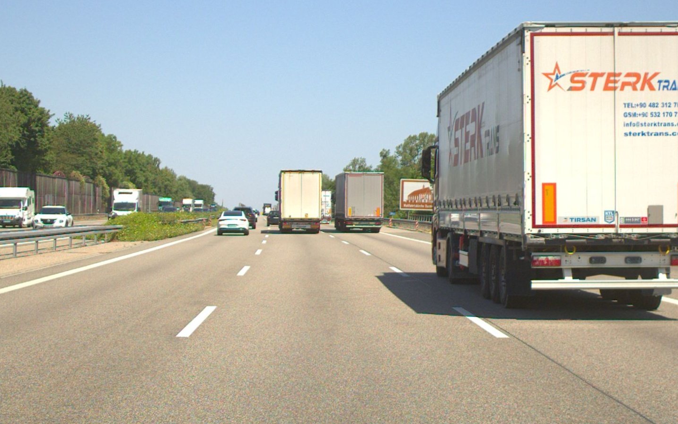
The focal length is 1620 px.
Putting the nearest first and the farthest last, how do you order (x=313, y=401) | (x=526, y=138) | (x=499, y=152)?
(x=313, y=401), (x=526, y=138), (x=499, y=152)

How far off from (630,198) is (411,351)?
510cm

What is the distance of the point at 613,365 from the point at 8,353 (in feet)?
20.2

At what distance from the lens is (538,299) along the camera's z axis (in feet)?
76.3

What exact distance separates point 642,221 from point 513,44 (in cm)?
470

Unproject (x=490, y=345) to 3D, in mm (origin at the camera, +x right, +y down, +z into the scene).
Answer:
(1688, 1474, 17992)

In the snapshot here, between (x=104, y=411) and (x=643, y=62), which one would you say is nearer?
(x=104, y=411)

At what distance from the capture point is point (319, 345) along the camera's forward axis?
58.3ft

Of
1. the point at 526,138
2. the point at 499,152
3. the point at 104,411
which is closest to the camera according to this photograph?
the point at 104,411

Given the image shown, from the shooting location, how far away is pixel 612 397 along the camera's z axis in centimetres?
1327

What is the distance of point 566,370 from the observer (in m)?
15.3

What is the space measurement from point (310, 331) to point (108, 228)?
149 feet

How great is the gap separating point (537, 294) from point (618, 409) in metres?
10.9

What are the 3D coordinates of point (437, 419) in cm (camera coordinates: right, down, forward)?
(72, 149, 1172)

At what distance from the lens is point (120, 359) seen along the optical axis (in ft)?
52.4

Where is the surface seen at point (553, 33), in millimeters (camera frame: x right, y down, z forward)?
(2758, -2275, 20894)

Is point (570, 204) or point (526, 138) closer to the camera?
point (570, 204)

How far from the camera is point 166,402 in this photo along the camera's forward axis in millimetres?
12471

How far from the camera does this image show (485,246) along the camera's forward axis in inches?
1198

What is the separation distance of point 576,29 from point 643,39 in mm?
871

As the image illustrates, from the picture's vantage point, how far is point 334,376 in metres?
14.6

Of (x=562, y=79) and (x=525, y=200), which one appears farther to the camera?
(x=525, y=200)

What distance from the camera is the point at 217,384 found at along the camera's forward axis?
1392 centimetres
